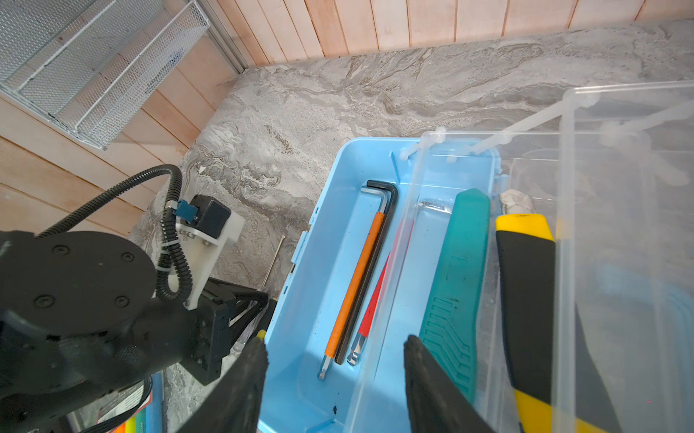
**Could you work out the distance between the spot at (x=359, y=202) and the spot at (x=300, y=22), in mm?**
438 mm or so.

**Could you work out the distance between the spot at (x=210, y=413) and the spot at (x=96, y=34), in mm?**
653 mm or so.

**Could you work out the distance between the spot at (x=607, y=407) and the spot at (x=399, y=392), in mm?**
140 mm or so.

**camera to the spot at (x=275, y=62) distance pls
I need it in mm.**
It's roughly 651 mm from the lens.

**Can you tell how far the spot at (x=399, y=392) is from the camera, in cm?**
About 21.6 cm from the camera.

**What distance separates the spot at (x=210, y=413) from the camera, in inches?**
2.4 in or so.

